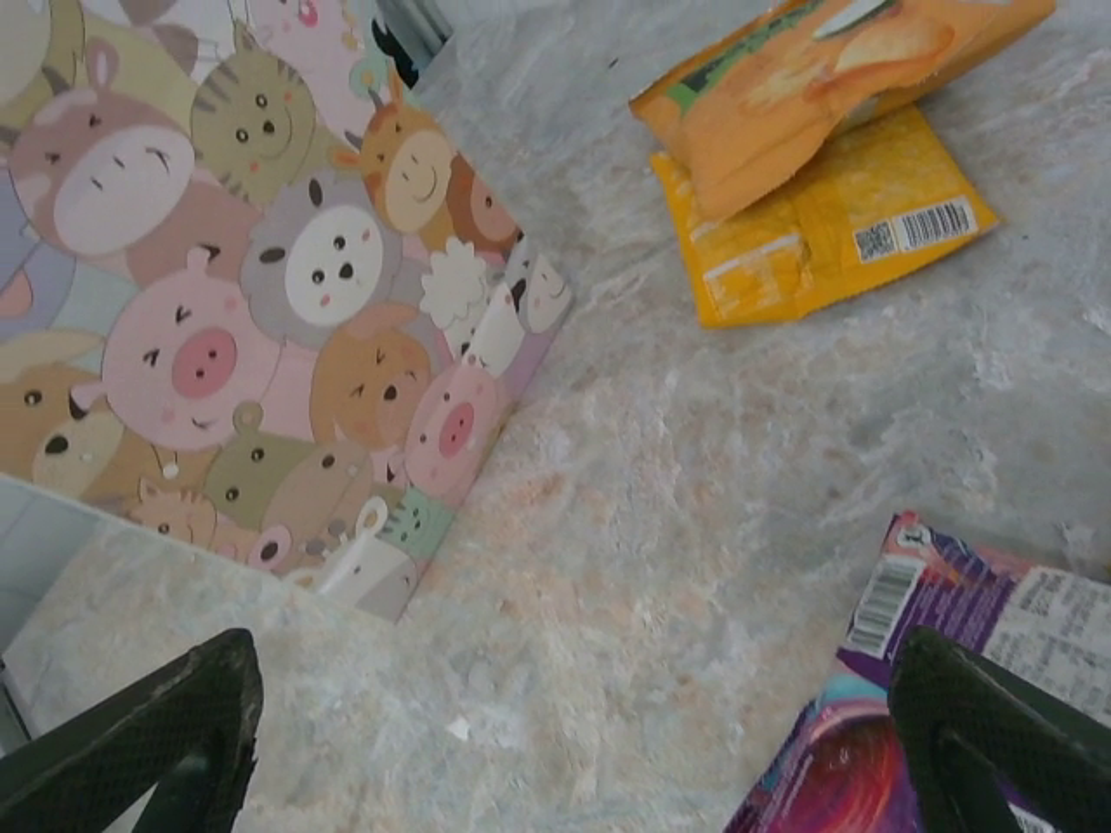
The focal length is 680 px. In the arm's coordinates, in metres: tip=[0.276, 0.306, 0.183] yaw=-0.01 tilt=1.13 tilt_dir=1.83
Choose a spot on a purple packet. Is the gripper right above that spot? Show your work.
Purple packet: pixel (1042, 634)
Where the gripper would land: (813, 780)
Gap right in the image ≈ 0.070 m
Gap up in the image ≈ 0.032 m
Image right, in the arm's axes = (cos(yaw), sin(yaw)) = (cos(-0.01), sin(-0.01)) = (1.000, -0.010)
Image up, in the arm's axes = (-sin(yaw), cos(yaw)) = (0.010, 1.000)
Move = gap right × image right + gap up × image up = 0.070 × (1.000, -0.010) + 0.032 × (0.010, 1.000) = (0.070, 0.031) m
Target = tip + move = (0.276, 0.306) + (0.070, 0.031) = (0.346, 0.337) m
Length of the move = √(0.070² + 0.031²) = 0.077 m
Lined up (within 0.02 m)? 0.077 ≥ 0.02, so no
